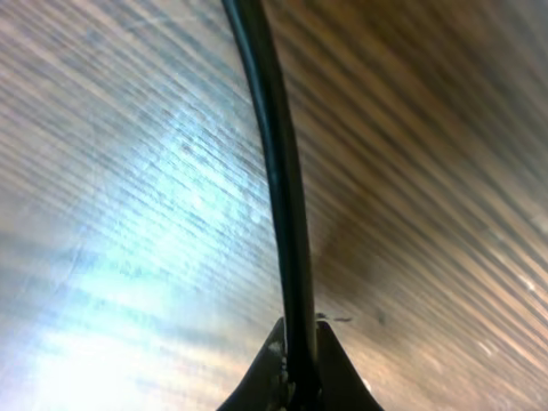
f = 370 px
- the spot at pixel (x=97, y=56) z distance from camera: 70 millimetres.
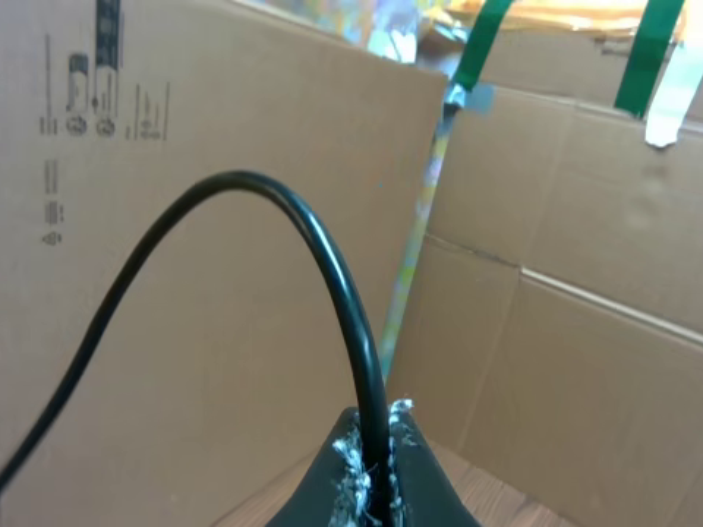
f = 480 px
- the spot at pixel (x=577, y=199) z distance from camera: 799 millimetres.
